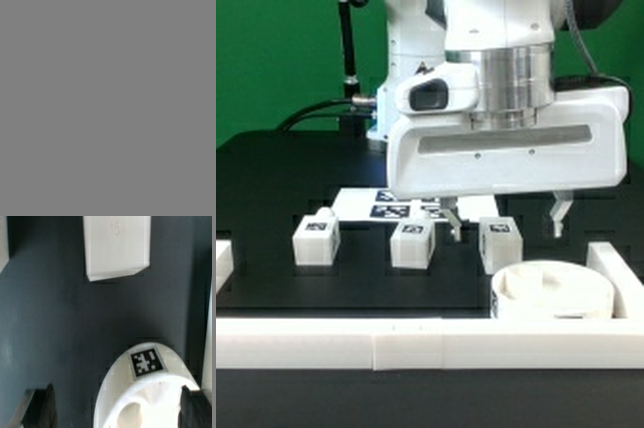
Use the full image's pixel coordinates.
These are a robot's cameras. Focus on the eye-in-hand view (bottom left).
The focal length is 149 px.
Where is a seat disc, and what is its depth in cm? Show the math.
Pixel: (142, 382)
Edge pixels: (101, 384), (197, 384)
Apparent size = 197 − 101 = 96 px
True size ≈ 7.4 cm
Depth = focal length × true size ÷ apparent size = 149 × 7.4 ÷ 96 = 11.5 cm
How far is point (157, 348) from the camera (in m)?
0.128
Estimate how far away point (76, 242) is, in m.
0.113
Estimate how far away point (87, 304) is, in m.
0.122
